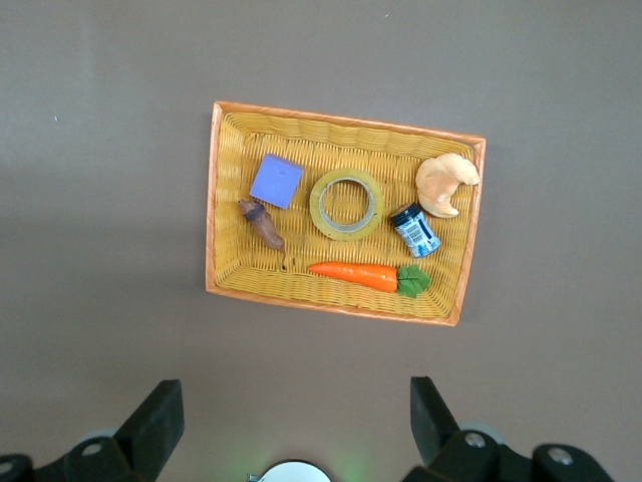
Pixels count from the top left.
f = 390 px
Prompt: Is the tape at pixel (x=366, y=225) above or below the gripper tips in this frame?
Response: Above

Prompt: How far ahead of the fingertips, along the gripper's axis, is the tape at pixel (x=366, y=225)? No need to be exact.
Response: 43 centimetres

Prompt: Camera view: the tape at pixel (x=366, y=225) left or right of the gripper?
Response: Right

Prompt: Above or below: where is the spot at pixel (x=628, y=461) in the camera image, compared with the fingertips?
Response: Below

